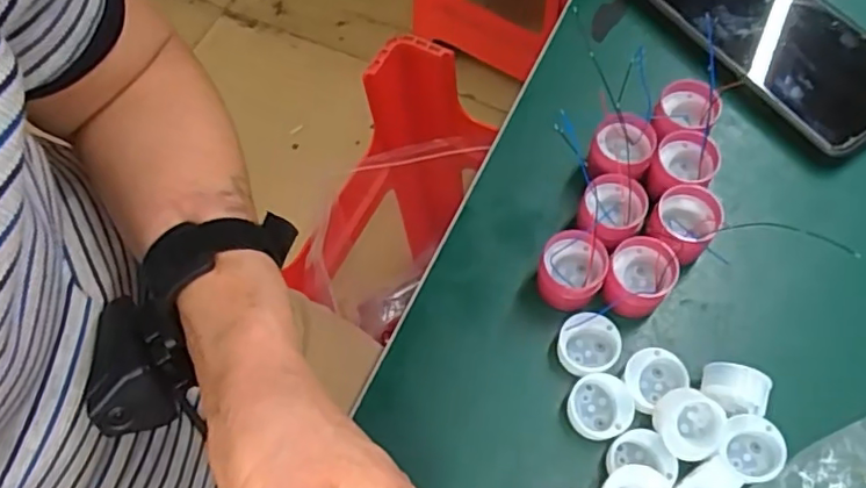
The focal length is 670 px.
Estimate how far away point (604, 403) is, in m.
0.285
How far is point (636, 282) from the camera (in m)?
0.294
